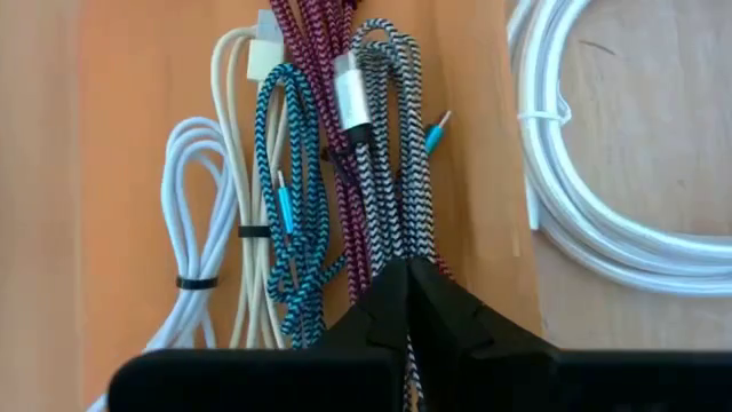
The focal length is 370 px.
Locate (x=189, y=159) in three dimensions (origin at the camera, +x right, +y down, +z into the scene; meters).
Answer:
(-0.069, -0.019, 0.142)

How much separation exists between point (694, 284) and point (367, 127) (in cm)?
10.8

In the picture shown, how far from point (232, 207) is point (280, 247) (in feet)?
0.094

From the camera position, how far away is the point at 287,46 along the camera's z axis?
135mm

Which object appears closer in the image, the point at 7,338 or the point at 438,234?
the point at 438,234

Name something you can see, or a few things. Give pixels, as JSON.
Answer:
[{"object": "black-and-white braided cable", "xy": [394, 234]}]

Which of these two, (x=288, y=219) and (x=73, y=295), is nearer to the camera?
(x=288, y=219)

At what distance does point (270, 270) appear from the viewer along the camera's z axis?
13.6cm

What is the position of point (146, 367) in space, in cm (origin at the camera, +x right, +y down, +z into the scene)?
(-2.1, 1.5, 3.5)

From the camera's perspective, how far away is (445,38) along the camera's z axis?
0.140 metres

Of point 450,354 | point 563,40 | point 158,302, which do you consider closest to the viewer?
point 450,354

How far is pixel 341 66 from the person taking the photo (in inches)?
4.58

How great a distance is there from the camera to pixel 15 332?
0.555 ft

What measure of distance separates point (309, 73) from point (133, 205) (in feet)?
0.331

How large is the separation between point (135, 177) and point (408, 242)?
12.9cm

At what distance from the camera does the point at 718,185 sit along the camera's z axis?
120 mm

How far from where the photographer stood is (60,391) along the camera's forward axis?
16.3 centimetres

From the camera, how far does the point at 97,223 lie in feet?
0.544
